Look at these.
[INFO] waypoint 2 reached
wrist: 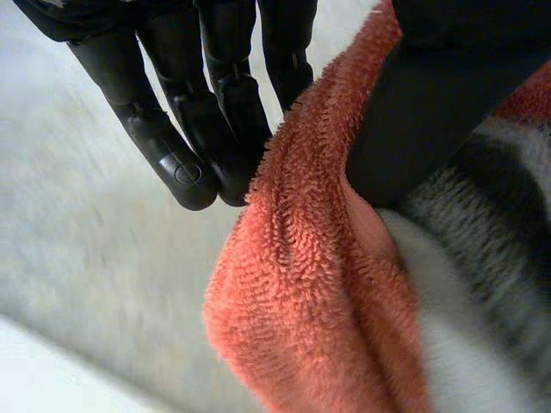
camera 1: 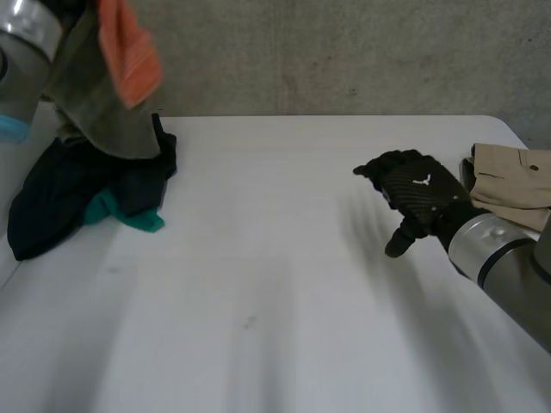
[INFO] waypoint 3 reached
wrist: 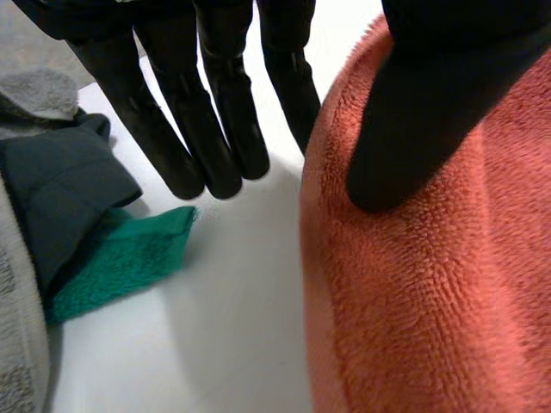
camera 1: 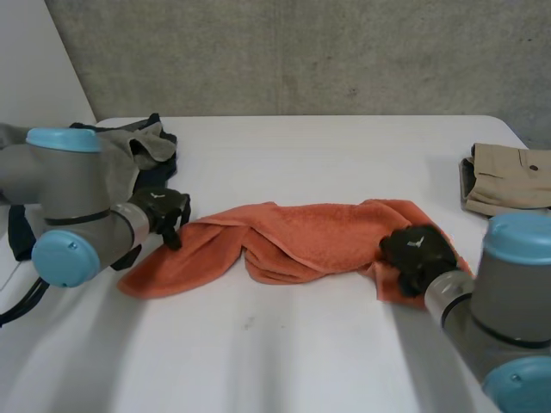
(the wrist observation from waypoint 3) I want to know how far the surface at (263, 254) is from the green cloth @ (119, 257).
Best guess: 2.8 inches.
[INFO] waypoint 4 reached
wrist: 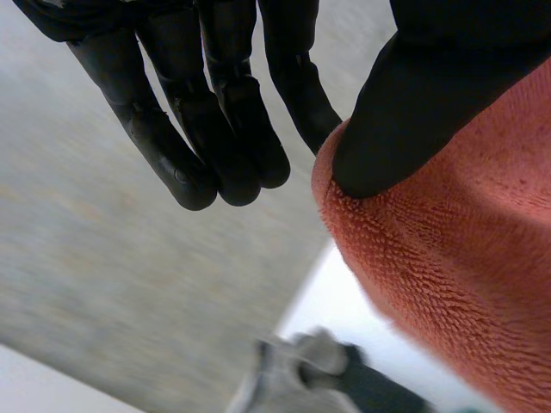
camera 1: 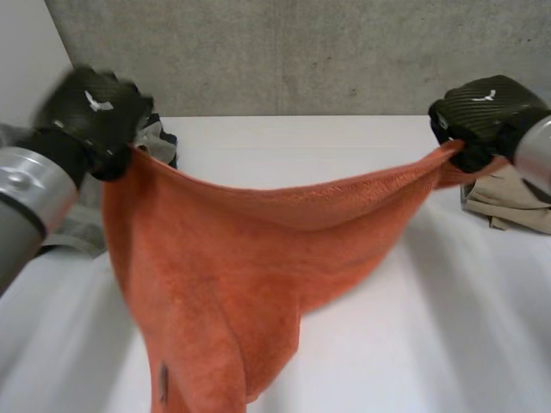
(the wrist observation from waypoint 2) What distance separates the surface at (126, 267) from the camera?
Roughly 22.1 inches from the viewpoint.
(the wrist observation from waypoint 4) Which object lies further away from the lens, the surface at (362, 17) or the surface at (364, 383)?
The surface at (362, 17) lies farther out.
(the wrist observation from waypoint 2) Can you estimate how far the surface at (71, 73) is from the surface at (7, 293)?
They're about 17.1 inches apart.
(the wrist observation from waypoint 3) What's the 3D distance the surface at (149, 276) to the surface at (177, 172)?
Close to 2.3 inches.
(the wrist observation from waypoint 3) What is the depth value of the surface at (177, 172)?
That's 4.8 inches.
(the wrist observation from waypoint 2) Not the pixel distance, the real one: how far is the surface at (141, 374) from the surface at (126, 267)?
About 6.7 inches.
